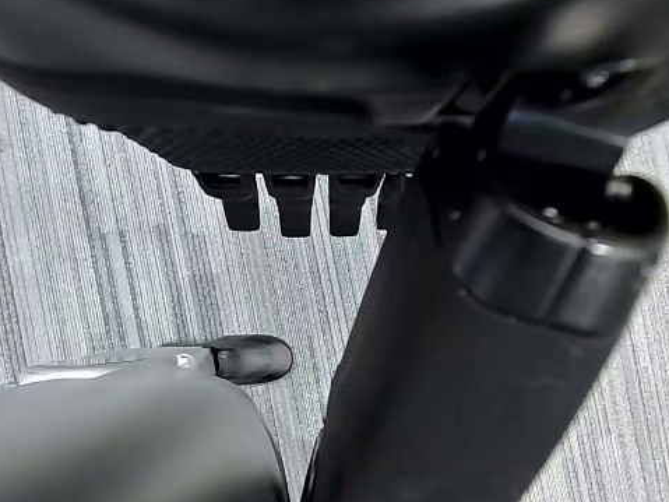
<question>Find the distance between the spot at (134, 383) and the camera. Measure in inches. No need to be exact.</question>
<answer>That's 6 in.</answer>
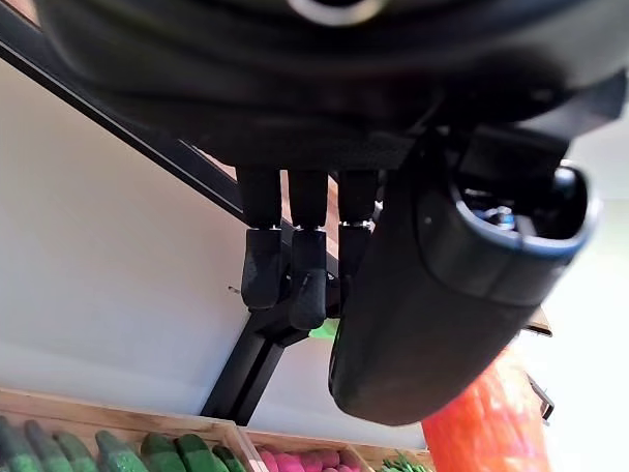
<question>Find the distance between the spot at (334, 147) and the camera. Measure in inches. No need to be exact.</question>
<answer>That's 3 in.</answer>
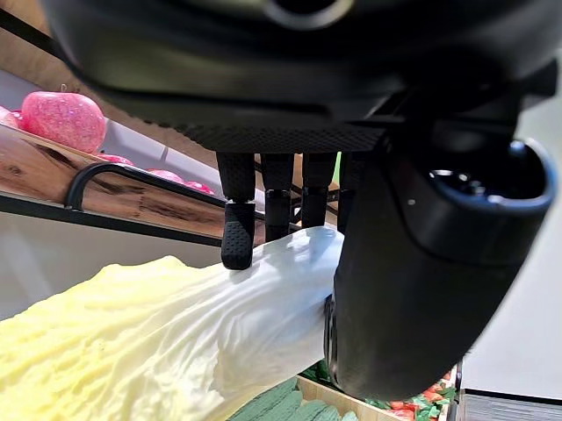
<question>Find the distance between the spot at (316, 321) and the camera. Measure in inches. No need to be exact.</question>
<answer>That's 5 in.</answer>
